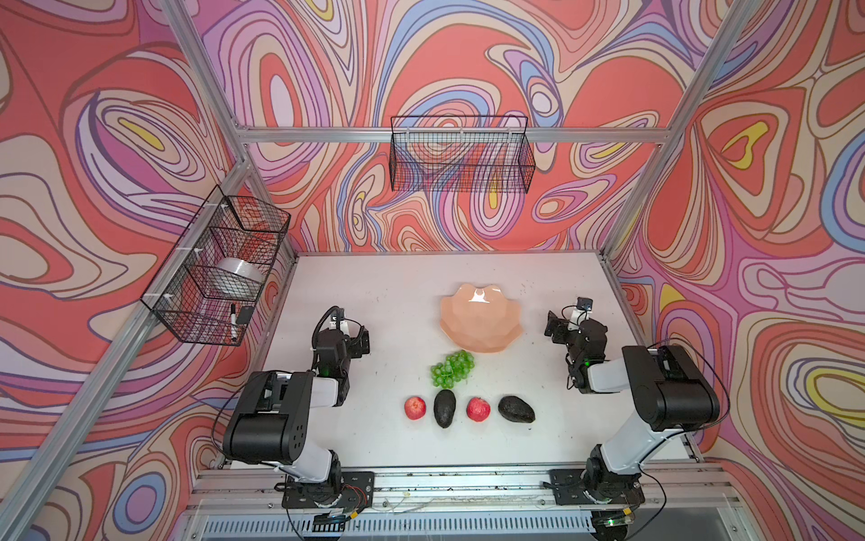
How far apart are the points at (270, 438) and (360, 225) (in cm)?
84.8
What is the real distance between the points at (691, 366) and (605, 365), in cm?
16.4
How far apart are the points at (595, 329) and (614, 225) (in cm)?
61.9
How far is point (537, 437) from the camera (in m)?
0.827
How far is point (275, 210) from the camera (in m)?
0.858
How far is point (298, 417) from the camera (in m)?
0.467
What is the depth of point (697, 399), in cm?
48.6
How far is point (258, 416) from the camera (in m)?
0.467
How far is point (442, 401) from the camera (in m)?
0.835
